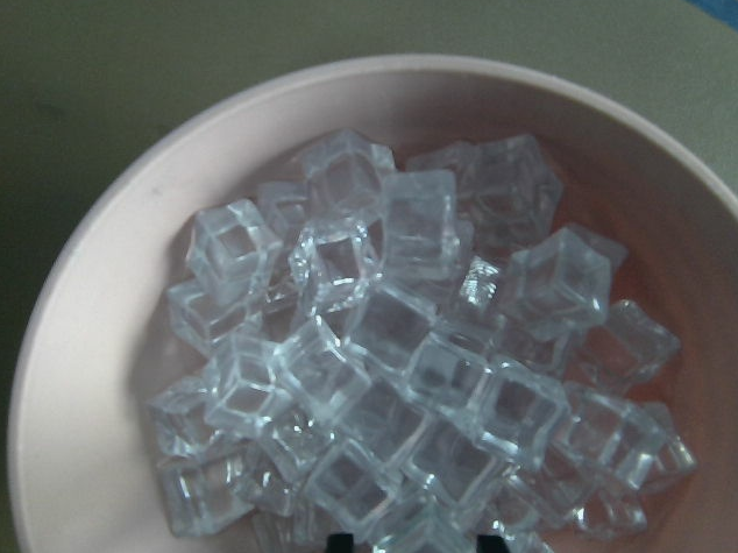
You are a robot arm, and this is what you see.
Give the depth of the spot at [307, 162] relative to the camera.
Approx. 6.3 inches.
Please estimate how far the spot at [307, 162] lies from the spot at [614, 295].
Approx. 4.3 inches.
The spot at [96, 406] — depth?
Approx. 6.2 inches.
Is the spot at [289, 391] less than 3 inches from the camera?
No.
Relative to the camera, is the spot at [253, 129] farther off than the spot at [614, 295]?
No.
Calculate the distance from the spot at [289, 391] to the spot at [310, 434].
Approx. 0.6 inches.
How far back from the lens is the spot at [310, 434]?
Approx. 6.5 inches.
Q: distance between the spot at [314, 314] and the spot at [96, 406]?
Approx. 2.7 inches.
